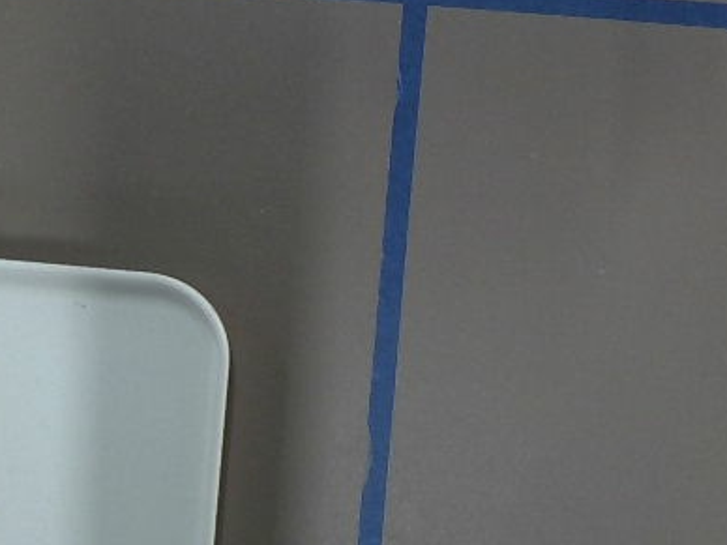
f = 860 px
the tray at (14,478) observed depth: 0.379 metres
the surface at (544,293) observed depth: 0.358 metres
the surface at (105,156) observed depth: 0.366 metres
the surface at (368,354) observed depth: 0.366 metres
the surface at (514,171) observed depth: 0.353 metres
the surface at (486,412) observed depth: 0.365 metres
